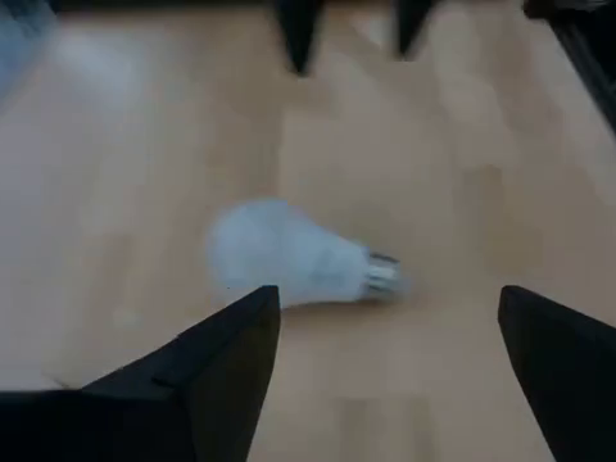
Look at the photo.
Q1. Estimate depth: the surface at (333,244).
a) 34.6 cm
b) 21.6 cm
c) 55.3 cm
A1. b) 21.6 cm

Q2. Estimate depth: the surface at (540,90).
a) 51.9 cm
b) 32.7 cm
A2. b) 32.7 cm

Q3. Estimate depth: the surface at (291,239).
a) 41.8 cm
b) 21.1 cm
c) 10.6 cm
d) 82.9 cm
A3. b) 21.1 cm

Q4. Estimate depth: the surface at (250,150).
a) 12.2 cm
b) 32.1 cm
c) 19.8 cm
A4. b) 32.1 cm

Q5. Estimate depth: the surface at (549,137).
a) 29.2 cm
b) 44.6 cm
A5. a) 29.2 cm

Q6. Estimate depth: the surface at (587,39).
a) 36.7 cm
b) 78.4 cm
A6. a) 36.7 cm

